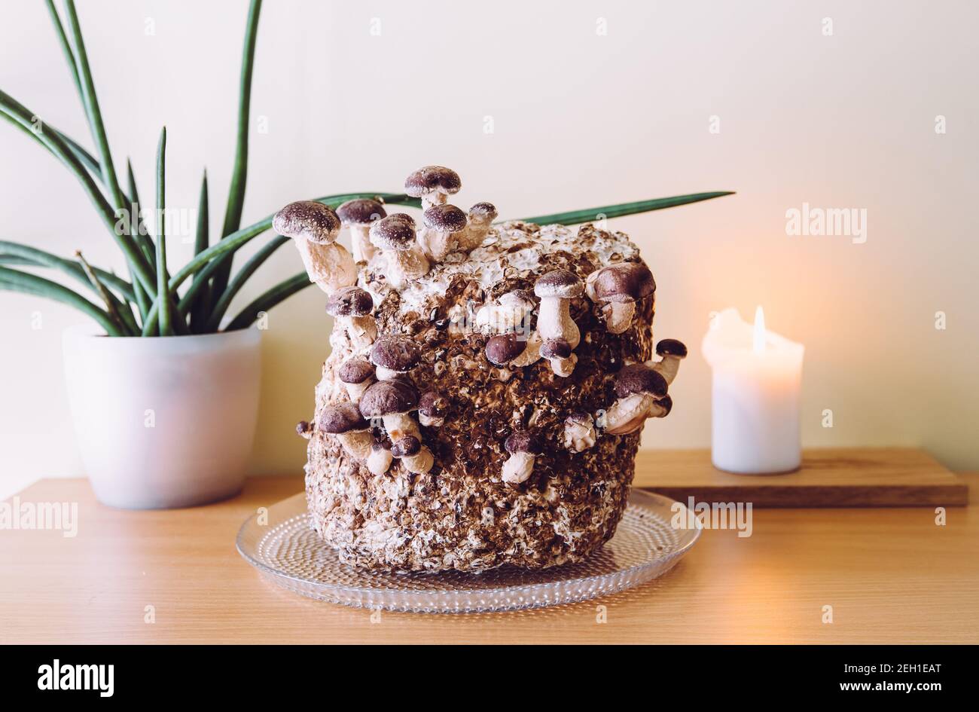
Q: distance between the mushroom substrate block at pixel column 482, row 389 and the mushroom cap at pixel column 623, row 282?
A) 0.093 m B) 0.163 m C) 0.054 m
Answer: A
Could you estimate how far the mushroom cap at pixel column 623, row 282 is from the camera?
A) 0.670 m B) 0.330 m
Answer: A
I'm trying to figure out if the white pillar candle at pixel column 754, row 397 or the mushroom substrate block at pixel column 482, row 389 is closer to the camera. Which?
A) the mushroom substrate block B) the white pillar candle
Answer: A
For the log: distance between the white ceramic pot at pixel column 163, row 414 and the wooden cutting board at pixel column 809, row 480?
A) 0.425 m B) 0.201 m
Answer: A
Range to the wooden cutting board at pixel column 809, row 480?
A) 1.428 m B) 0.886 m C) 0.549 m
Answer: B
